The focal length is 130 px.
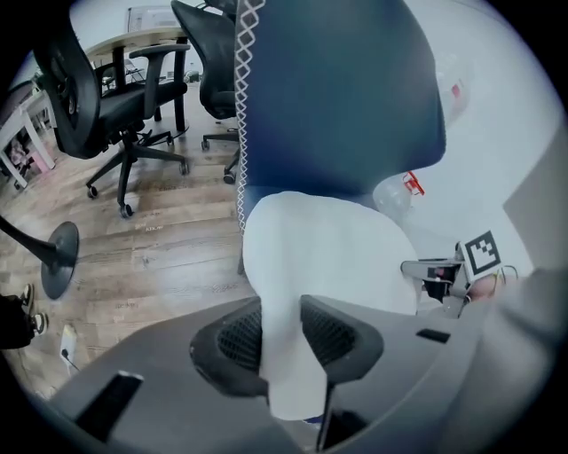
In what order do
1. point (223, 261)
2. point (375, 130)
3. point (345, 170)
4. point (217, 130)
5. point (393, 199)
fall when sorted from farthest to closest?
point (217, 130) > point (393, 199) > point (223, 261) > point (345, 170) > point (375, 130)

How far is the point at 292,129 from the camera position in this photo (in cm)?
13.6

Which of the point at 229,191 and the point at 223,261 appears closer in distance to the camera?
the point at 223,261

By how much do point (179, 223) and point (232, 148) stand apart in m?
0.725

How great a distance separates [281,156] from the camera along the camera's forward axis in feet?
0.548

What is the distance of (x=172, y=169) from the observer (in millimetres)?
685

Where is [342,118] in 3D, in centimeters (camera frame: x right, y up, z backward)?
(7.5, 14.3, -13.6)

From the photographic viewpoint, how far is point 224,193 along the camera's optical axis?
2.397ft

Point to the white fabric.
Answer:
(281, 328)

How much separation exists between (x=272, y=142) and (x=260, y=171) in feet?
0.152

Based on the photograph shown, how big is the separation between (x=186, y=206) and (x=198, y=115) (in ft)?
4.225

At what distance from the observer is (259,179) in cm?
19.3

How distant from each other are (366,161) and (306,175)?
5.06 inches

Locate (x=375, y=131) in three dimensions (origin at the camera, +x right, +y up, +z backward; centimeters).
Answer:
(14.8, 15.6, -16.3)

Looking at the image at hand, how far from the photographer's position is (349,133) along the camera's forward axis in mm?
159

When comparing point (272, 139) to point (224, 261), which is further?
point (224, 261)

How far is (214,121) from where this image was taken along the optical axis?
1.066 meters

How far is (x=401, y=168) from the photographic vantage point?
0.260 metres
